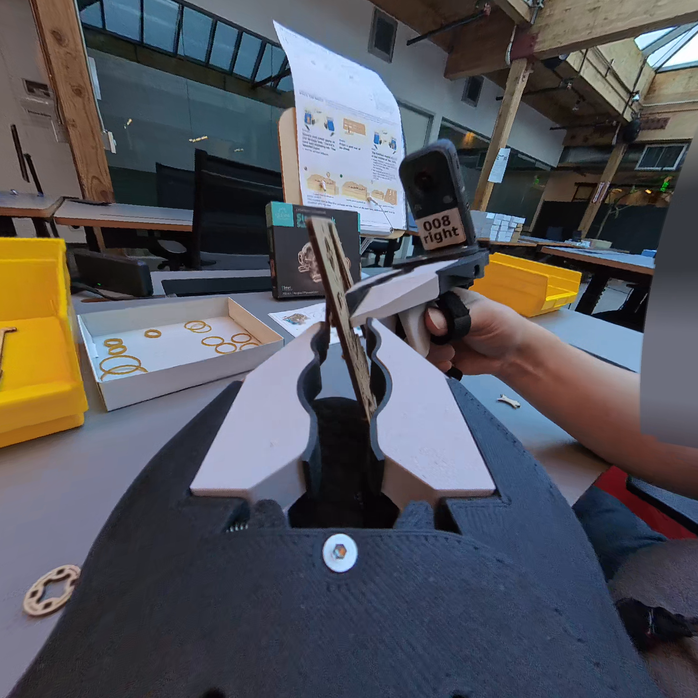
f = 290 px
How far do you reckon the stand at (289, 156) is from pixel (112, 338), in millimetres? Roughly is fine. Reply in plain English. In the real scene, the stand at (289, 156) and pixel (112, 338) are separated by 469mm, point to point.
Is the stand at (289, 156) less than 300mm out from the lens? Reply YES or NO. NO
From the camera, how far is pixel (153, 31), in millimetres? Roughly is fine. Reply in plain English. Pixel (153, 31) appears at a camera distance of 2905mm.
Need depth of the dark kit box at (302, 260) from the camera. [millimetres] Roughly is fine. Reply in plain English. The range from the camera to the dark kit box at (302, 260) is 576mm.
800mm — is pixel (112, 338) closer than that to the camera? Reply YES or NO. YES
